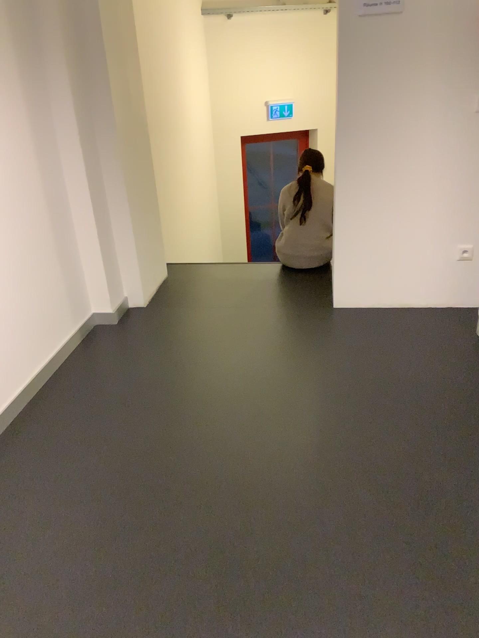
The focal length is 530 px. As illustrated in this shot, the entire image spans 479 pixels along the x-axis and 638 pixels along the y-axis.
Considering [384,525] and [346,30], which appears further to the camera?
[346,30]

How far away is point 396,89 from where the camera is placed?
2740 millimetres

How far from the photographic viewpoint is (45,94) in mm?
2678

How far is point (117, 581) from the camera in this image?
5.23 ft

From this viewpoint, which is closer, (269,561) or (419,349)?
(269,561)

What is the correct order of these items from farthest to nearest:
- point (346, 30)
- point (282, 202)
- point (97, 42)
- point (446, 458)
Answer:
1. point (282, 202)
2. point (97, 42)
3. point (346, 30)
4. point (446, 458)

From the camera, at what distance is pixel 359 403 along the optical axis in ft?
7.73

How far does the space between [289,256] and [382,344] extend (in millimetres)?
1286

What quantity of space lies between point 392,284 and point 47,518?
226 cm

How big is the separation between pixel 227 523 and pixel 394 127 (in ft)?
7.10

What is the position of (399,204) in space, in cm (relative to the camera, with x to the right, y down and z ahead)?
(91, -61, 299)

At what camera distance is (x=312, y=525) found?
1.75 meters

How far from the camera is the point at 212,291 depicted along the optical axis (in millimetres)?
3662

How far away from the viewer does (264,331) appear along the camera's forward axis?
120 inches

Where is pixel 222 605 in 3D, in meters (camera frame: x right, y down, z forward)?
(-0.05, 0.83, 1.51)

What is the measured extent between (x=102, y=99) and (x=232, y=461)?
7.09 ft

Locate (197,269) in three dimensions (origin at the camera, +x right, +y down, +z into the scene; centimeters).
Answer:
(-32, -33, 412)

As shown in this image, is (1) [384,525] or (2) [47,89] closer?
(1) [384,525]

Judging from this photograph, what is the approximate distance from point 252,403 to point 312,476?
1.75 ft

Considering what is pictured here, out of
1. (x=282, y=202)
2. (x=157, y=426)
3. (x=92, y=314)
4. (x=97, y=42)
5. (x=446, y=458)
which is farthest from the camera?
(x=282, y=202)

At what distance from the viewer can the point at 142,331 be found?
10.3ft

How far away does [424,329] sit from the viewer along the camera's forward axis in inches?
117

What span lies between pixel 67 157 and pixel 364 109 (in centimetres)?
160
